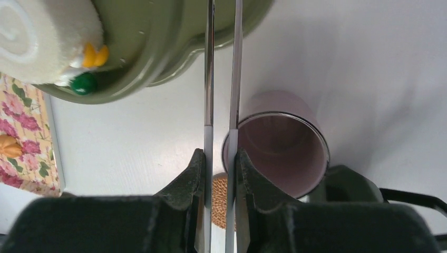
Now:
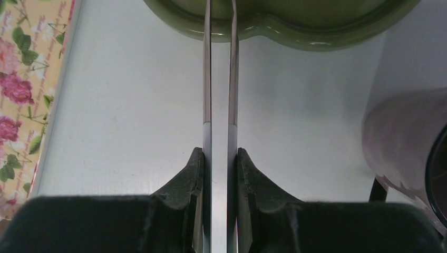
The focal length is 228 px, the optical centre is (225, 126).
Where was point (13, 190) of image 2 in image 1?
[51, 181]
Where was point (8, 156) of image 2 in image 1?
[40, 162]
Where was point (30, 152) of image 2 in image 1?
[51, 159]
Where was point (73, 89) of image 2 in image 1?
[60, 117]
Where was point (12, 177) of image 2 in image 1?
[47, 174]
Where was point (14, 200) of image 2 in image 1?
[54, 187]
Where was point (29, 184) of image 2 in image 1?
[57, 178]
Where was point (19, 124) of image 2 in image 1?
[38, 143]
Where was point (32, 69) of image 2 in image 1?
[32, 109]
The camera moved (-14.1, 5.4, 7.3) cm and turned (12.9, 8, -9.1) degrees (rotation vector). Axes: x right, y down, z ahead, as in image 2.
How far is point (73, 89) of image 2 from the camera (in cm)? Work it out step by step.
In image 1: (60, 117)
Lens distortion: small
With the camera's turn undone = (60, 117) rotated by (-12.9, -8, 9.1) degrees = (5, 138)
Shift in x = 5 - 73 = -68 px
Pixels from centre = 5 - 225 = -220 px
Depth = (focal length · move right - pixels from centre · move ahead) / shift = (228 · (-14.1) - (-220) · 7.3) / (-68) = (-3214.8 - (-1606)) / (-68) = -1608.8 / (-68) = 23.7 cm
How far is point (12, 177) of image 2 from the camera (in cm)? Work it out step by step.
In image 1: (47, 174)
Lens distortion: small
With the camera's turn undone = (47, 174) rotated by (-12.9, -8, 9.1) degrees = (-38, 203)
Shift in x = -38 - 12 = -50 px
Pixels from centre = -38 - 225 = -263 px
Depth = (focal length · move right - pixels from centre · move ahead) / shift = (228 · (-14.1) - (-263) · 7.3) / (-50) = (-3214.8 - (-1919.9)) / (-50) = -1294.9 / (-50) = 25.9 cm
